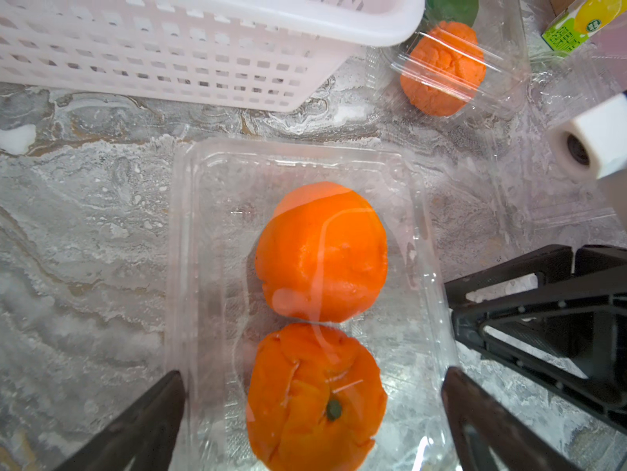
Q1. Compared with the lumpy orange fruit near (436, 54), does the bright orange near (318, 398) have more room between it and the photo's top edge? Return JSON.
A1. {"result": "yes"}

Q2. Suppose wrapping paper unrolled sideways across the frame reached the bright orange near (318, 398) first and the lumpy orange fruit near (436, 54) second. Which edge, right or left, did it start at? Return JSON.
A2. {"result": "left"}

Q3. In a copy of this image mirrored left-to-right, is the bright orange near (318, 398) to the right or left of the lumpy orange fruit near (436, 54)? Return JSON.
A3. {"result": "right"}

